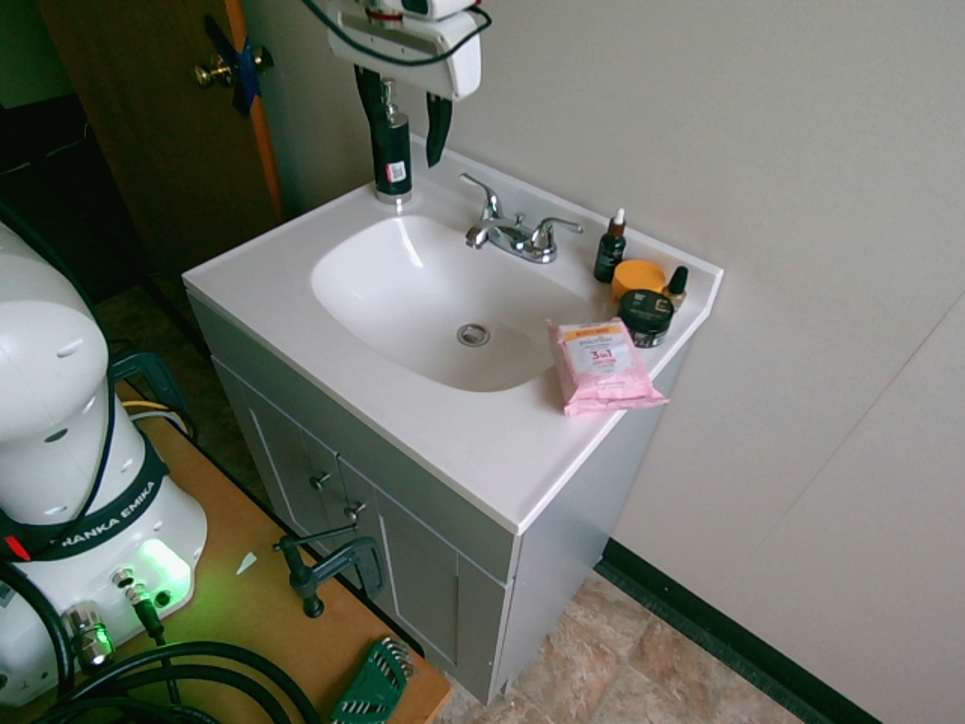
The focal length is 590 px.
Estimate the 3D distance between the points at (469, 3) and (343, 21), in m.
0.165
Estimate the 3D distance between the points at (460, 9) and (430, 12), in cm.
3.1
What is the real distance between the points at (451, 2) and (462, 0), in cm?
1.4
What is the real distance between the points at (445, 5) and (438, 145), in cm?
16.0
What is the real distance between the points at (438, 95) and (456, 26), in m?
0.076
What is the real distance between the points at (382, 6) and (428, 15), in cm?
5.4
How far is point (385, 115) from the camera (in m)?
0.722
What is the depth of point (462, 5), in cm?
55.9
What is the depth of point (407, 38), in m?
0.604
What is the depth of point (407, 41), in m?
0.606
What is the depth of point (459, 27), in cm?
56.9
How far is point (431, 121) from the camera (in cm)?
65.4
